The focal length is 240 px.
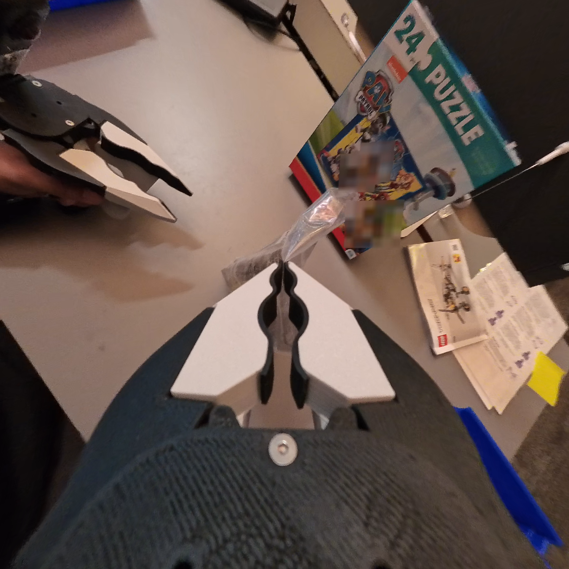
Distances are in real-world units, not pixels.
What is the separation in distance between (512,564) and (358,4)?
1.500 feet

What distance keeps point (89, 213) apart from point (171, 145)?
5.79 inches

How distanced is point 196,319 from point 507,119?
36.4 centimetres

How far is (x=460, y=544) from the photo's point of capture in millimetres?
38

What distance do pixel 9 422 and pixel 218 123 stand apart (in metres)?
0.468

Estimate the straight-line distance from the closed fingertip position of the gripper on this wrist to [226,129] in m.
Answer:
0.337

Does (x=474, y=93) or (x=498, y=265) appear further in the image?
(x=498, y=265)

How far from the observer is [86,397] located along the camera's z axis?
27.6 cm

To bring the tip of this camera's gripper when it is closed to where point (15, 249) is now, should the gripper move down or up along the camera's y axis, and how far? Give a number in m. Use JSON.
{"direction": "up", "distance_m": 0.027}

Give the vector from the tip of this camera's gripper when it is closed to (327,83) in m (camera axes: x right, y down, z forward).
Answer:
(0.082, -0.369, 0.303)

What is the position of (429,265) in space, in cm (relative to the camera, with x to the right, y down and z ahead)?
(26.7, -3.5, 43.8)

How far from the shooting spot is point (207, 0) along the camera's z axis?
40.7 centimetres

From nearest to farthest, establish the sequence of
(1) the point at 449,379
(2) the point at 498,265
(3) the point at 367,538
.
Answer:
(3) the point at 367,538, (1) the point at 449,379, (2) the point at 498,265

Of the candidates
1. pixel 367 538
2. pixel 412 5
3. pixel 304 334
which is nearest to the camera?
pixel 367 538

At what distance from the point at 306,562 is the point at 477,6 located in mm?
413

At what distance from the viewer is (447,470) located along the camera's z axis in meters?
0.050

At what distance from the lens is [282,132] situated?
40.6 centimetres

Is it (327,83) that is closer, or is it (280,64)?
(280,64)

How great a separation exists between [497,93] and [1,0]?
16.00 inches

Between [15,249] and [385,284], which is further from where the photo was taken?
[385,284]

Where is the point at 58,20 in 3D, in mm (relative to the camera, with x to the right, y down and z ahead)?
(-318, -372, 336)

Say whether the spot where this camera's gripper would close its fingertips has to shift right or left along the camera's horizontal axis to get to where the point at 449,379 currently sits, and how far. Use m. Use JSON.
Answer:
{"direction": "right", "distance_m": 0.287}

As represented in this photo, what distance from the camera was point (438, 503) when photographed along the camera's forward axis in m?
0.043

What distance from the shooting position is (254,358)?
0.244 feet

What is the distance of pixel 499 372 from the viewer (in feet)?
1.462

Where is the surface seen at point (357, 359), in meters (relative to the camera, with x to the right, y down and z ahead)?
(0.023, 0.023, 0.074)

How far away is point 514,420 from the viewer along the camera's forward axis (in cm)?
43.9
